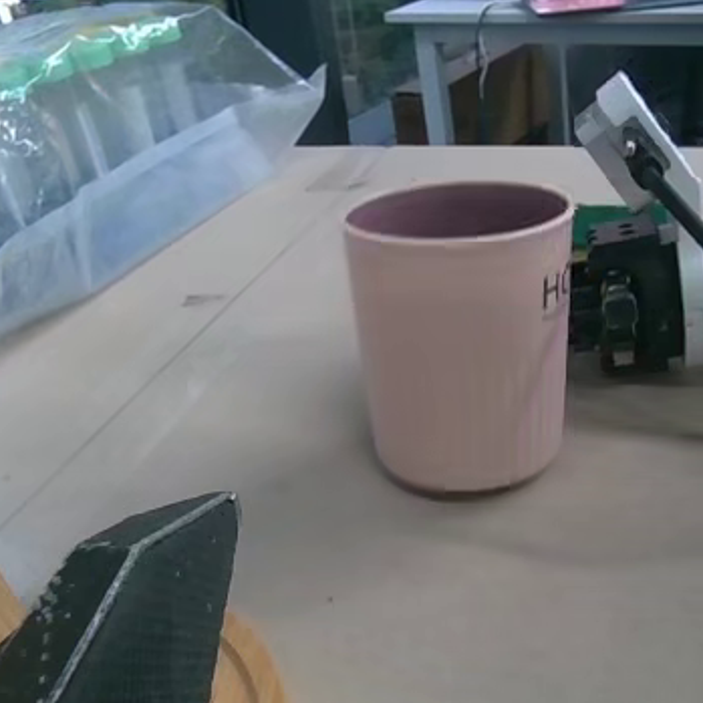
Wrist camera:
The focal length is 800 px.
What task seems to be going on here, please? Possibly reaching for the cup
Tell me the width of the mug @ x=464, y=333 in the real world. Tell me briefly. About 7.2 cm across.
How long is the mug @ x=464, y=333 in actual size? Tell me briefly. That's around 11.6 cm.
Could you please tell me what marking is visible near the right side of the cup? Dark letters, starting with "H"
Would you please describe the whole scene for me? A pink cup stands on a pale tabletop, with a clear plastic bag holding green-topped items to the left and some black and silver mechanical equipment partly hidden on the right. A dark, pointed gripper finger and a round piece of wood are at the lower left. Behind the table there is another grey table with a pink item on top.
